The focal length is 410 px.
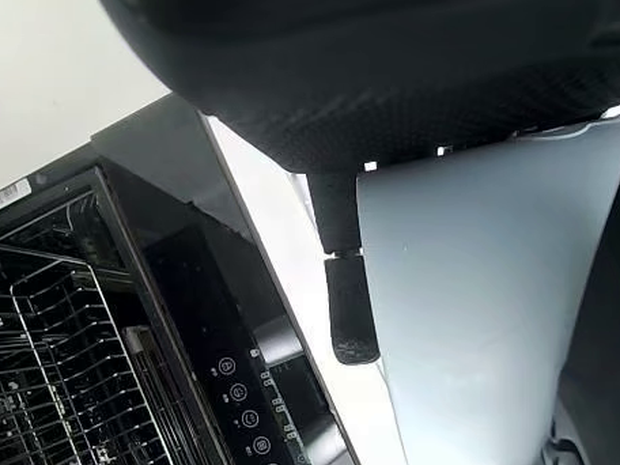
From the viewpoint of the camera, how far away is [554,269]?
0.223 ft

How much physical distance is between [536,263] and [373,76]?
42mm

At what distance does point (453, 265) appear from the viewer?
71mm

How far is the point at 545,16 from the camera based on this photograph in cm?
4.4

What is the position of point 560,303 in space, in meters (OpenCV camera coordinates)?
(0.043, 0.012, 0.069)

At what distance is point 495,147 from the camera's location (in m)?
0.068

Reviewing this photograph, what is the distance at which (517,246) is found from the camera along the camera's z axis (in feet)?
0.224

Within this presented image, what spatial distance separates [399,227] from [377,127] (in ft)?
0.060

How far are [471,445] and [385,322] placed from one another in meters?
0.032

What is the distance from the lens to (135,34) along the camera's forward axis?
4.8cm

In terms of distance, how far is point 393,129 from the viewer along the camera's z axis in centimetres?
6.4

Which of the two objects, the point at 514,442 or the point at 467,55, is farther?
the point at 514,442

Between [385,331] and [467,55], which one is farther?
[385,331]

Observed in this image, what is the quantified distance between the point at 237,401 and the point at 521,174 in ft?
1.154

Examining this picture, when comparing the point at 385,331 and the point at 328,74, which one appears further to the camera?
the point at 385,331

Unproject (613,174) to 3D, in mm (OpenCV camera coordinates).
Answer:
(48, -9, 64)

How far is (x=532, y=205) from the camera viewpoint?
67mm

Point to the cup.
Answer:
(481, 331)
